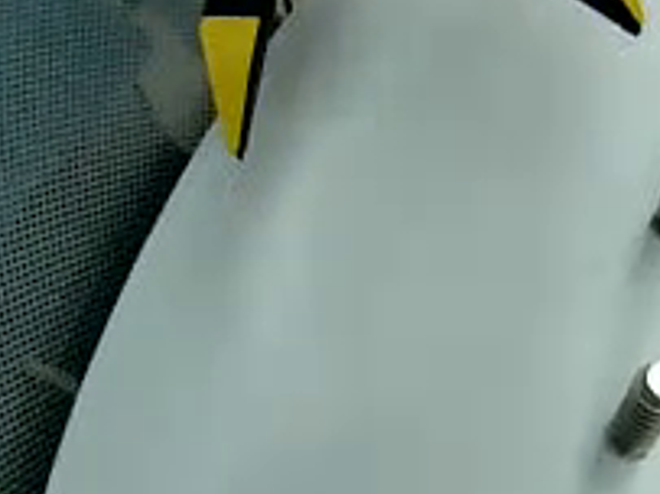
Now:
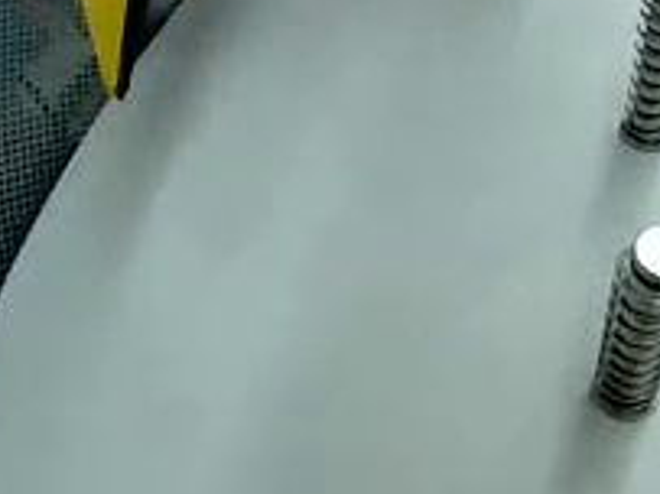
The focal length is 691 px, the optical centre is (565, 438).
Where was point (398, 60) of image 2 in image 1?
[475, 124]
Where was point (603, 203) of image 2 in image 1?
[632, 284]
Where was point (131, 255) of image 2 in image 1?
[247, 279]
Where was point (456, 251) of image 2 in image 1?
[515, 314]
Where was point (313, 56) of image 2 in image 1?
[401, 109]
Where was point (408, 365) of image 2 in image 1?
[474, 403]
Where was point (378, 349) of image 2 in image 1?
[452, 388]
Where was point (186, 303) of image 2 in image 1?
[298, 330]
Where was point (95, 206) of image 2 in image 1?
[210, 227]
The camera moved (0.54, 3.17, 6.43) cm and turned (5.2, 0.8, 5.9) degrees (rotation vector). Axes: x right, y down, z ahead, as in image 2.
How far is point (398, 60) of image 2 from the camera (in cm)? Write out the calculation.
In image 1: (475, 124)
Lens distortion: too large to triangulate
Estimated depth: about 21.4 cm
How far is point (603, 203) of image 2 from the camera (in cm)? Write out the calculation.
In image 1: (632, 284)
Lens distortion: too large to triangulate
Estimated depth: about 19.4 cm
